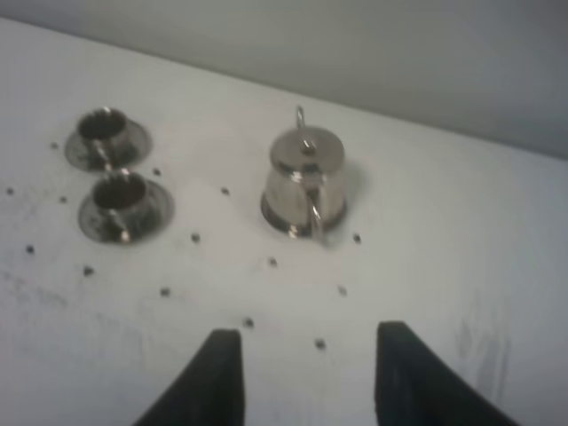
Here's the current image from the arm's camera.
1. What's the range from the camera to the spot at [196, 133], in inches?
Approx. 26.1 in.
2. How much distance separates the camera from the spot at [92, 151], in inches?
Approx. 24.1 in.
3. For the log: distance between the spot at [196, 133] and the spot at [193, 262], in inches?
Approx. 7.5 in.
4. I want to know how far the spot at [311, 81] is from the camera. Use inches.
Approx. 28.5 in.
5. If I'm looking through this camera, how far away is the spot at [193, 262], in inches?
Approx. 21.4 in.
